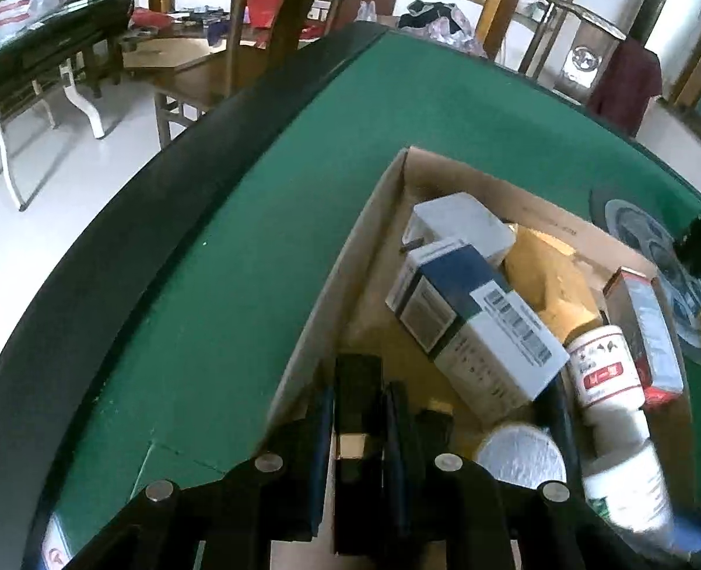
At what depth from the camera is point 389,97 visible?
0.305 meters

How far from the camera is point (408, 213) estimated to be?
197 mm

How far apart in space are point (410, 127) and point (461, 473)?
269mm

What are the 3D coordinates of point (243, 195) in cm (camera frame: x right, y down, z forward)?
(-5.8, -4.9, 18.5)

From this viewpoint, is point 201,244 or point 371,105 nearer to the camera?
point 201,244

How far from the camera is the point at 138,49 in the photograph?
151.6 cm

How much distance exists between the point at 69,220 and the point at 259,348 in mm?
1336

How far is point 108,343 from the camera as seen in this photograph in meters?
0.120

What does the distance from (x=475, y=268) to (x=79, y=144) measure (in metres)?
1.865

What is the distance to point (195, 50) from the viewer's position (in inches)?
60.03

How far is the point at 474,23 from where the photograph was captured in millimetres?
1482

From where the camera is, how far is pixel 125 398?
0.112 m

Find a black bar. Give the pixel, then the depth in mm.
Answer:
(357, 406), 111 mm

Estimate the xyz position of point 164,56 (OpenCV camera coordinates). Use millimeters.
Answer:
(-1070, -1340, 1553)

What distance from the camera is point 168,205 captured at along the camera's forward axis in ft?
0.552

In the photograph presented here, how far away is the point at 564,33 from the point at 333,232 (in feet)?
6.442

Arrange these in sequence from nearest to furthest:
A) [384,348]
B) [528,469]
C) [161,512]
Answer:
[161,512] < [528,469] < [384,348]

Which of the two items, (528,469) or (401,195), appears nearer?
(528,469)
